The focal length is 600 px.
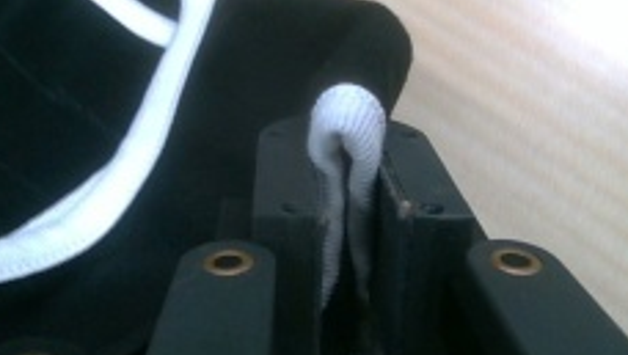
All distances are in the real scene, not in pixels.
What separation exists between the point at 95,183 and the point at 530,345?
0.114 m

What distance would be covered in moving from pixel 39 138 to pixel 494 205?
0.400ft

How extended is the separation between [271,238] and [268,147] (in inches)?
0.83

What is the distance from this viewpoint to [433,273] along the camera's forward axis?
3.20 inches

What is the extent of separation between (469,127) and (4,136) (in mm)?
128

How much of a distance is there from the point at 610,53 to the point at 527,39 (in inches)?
0.94

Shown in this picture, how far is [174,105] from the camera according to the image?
15.9 cm

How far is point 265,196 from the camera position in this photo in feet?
0.268

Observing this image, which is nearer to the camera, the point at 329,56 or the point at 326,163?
the point at 326,163

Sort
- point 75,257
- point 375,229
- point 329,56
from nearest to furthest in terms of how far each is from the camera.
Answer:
point 375,229
point 75,257
point 329,56

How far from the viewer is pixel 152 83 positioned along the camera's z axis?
162 millimetres

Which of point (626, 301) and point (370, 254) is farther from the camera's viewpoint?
point (626, 301)

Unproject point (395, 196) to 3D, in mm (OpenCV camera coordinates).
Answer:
(11, 3, 84)

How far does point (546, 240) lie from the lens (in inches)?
5.92

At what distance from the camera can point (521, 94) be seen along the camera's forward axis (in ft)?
0.562

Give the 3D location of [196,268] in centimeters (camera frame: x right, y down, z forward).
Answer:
(-1.4, 1.1, 7.1)

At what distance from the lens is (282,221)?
7.8 centimetres

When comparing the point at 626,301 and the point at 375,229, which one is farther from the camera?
the point at 626,301

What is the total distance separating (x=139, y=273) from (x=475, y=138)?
94 mm

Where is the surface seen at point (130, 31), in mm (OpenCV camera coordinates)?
(-55, -44, 175)

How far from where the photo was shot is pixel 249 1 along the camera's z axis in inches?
6.81

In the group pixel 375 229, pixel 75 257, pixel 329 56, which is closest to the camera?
pixel 375 229

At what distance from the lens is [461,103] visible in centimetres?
17.0
